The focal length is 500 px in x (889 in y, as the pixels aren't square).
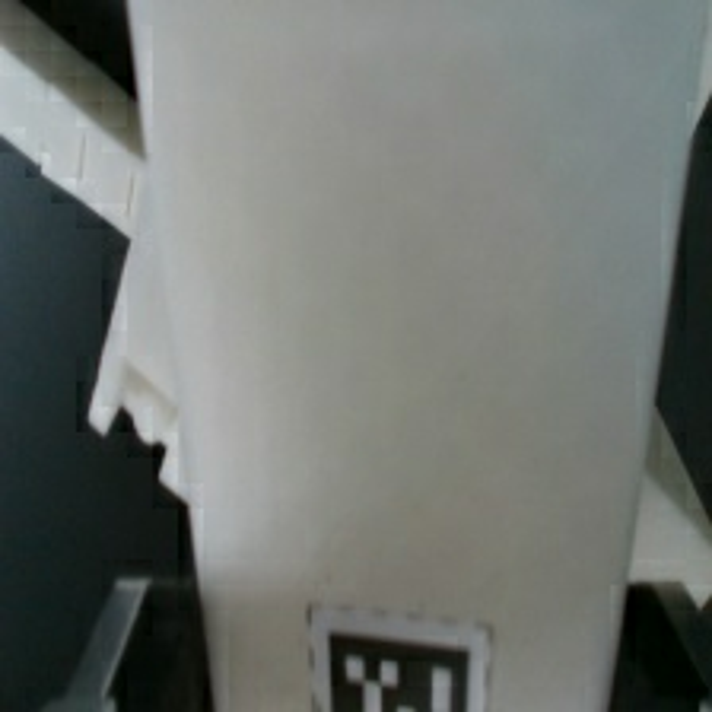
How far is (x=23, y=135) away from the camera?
19.4 cm

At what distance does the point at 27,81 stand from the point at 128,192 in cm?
4.3

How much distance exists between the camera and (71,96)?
0.192 meters

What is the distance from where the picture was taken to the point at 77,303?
0.795 feet

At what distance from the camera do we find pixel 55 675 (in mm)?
306

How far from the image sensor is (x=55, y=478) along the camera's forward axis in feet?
0.881

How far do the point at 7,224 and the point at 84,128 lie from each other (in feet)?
0.246

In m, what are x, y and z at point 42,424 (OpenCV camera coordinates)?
(-0.164, 0.021, 0.260)

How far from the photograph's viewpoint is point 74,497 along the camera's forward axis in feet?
0.893

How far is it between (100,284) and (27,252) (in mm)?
35

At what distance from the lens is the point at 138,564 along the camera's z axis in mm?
281

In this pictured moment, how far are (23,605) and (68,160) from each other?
0.589 feet

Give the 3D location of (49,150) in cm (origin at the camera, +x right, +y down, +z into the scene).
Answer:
(-12.0, -4.3, 19.4)

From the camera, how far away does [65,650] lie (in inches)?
11.85

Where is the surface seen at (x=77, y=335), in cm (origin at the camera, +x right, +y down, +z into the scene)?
(-13.8, -0.4, 24.6)

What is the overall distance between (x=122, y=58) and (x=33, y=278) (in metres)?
0.081

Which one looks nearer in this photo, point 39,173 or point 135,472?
point 39,173

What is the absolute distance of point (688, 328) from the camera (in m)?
0.230

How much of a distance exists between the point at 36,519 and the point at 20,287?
0.079 meters

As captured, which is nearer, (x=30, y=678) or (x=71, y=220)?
(x=71, y=220)

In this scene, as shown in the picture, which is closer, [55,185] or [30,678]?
[55,185]
